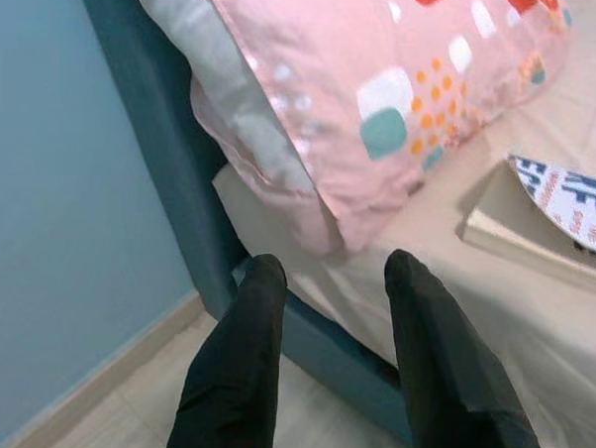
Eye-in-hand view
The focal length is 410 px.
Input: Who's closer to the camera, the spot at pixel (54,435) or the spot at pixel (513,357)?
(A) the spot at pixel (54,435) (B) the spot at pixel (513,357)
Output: (B)
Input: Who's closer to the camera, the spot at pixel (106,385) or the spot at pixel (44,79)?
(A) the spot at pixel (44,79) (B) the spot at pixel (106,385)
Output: (A)
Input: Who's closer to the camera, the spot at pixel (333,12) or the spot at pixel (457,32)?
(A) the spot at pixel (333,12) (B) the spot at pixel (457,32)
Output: (A)
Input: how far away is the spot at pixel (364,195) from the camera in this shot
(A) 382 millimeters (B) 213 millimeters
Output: (A)
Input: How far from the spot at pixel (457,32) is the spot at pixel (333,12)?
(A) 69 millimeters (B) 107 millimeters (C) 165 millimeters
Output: (C)
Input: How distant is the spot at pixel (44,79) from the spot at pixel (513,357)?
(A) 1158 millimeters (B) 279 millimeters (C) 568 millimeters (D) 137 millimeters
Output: (C)
